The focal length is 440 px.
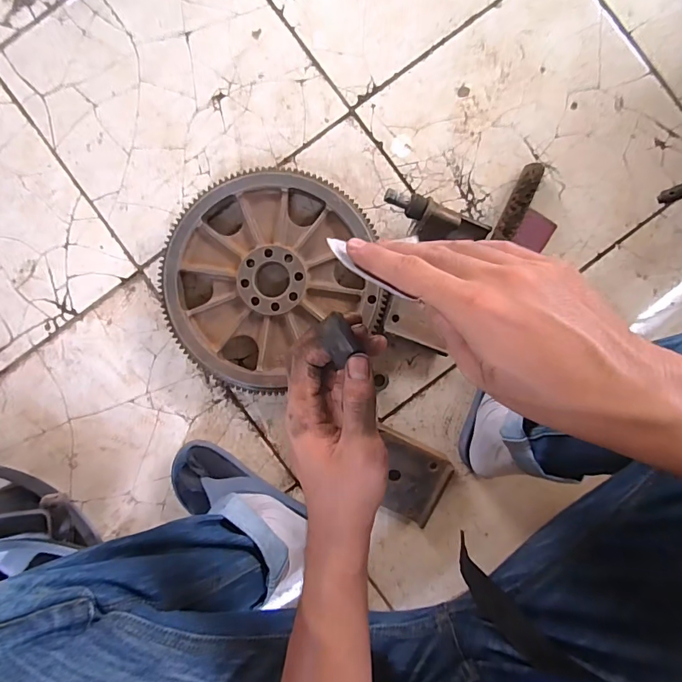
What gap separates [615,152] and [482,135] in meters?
0.203

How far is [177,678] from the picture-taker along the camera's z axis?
0.942 feet

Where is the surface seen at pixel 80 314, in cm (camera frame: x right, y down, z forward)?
(-40.1, -4.0, 67.0)

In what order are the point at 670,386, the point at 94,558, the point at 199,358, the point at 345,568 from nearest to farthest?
1. the point at 670,386
2. the point at 345,568
3. the point at 94,558
4. the point at 199,358

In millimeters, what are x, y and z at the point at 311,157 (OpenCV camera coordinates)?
(-45, -279, 662)

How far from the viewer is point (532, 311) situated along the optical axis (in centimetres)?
19.8

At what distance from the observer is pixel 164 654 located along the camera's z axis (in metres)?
0.291

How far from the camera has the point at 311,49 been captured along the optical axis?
656 millimetres

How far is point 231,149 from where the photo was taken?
66.3 cm

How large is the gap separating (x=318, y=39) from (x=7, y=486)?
2.700ft

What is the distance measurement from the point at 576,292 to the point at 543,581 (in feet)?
0.920

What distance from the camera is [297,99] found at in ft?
2.172

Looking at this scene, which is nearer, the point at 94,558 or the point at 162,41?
the point at 94,558

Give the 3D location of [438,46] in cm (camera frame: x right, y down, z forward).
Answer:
(14.7, -44.2, 65.6)

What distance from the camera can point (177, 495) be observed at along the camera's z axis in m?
0.634

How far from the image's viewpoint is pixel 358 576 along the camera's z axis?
0.898ft

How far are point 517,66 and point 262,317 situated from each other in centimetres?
53.8

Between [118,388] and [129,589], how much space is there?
0.398 metres

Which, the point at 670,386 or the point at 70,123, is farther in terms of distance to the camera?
the point at 70,123

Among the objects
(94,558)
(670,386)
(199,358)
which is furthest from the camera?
(199,358)

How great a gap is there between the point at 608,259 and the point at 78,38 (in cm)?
86.9

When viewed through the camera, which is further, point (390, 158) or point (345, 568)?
point (390, 158)

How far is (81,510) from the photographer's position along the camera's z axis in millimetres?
659
